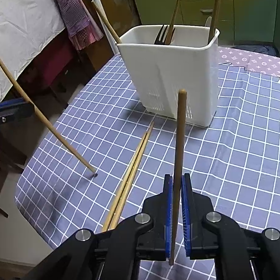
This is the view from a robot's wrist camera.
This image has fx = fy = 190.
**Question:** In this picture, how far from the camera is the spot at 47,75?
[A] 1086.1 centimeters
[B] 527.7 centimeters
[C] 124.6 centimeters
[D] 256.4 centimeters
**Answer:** [C]

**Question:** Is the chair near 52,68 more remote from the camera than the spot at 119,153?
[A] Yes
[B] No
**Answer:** [A]

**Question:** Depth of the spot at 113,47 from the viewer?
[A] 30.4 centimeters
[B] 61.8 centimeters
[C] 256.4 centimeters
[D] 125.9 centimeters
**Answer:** [D]

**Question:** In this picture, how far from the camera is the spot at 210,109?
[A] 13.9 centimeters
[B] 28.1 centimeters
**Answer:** [B]

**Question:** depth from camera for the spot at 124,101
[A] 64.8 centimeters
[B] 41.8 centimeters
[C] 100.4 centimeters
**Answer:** [B]

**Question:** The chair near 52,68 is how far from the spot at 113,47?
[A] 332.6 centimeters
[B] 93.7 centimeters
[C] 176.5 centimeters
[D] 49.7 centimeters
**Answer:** [D]

